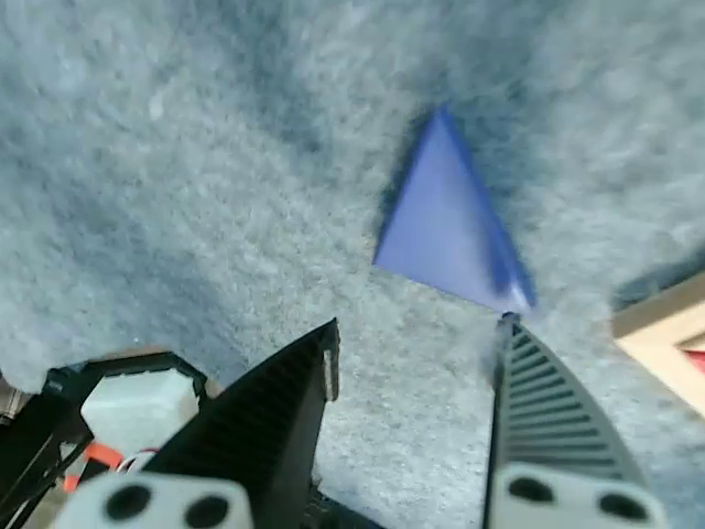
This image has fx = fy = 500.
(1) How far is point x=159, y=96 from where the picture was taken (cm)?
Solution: 12.9
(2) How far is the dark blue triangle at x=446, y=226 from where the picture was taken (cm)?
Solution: 12.2
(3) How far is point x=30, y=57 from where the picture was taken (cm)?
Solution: 13.0
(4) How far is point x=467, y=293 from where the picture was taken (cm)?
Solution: 13.4
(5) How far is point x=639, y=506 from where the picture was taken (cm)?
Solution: 7.0
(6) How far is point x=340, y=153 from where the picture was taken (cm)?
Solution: 12.6
